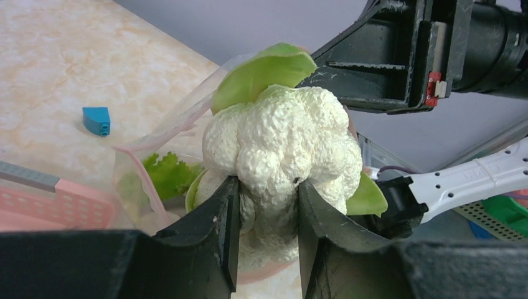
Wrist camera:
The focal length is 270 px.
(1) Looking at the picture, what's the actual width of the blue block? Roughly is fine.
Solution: about 4 cm
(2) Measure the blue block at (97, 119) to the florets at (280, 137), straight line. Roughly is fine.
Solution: about 36 cm
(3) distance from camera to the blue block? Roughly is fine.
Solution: about 38 cm
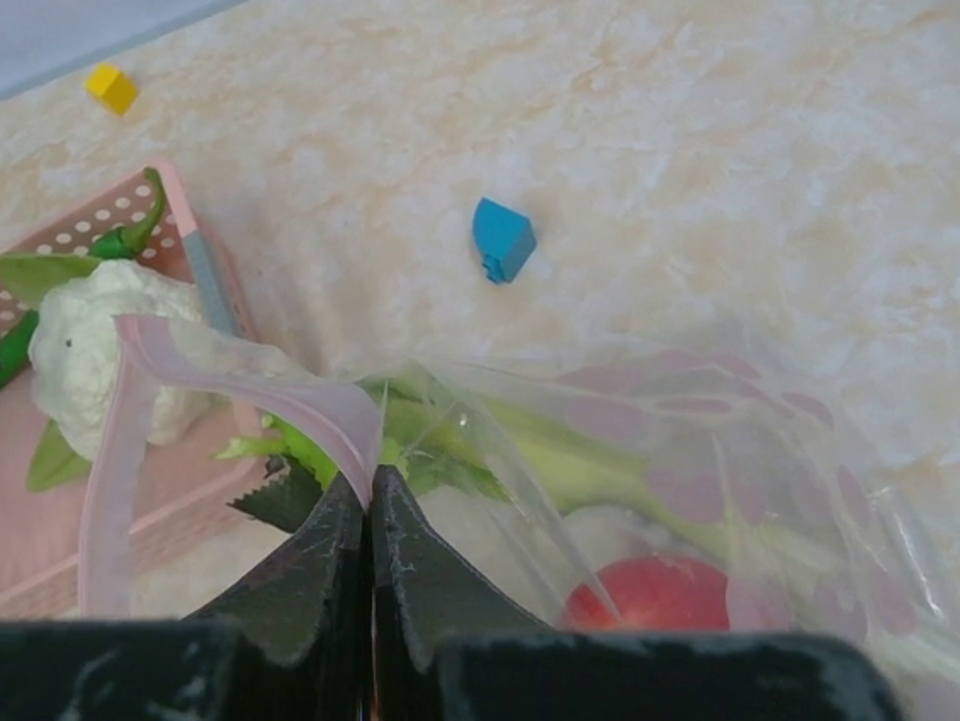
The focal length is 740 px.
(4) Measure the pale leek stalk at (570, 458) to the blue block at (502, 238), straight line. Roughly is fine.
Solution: about 12 cm
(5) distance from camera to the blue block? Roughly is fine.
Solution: about 40 cm
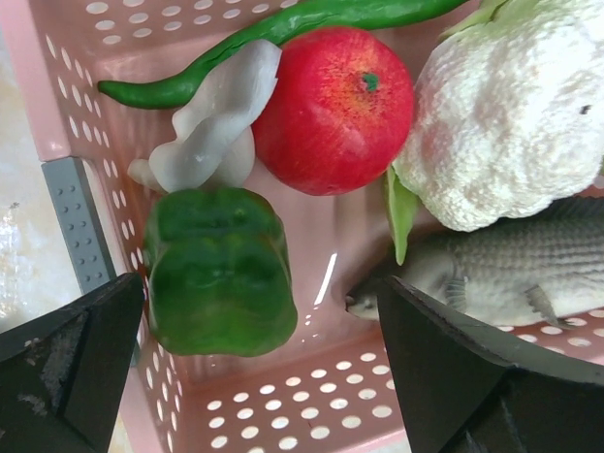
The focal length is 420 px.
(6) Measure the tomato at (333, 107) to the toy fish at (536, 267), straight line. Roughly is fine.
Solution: about 13 cm
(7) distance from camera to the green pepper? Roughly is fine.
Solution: about 15 cm
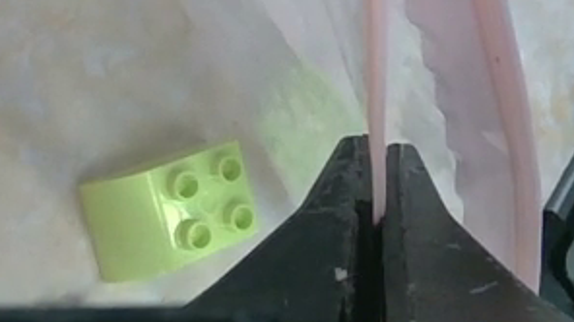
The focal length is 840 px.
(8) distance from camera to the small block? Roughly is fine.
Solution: about 25 cm
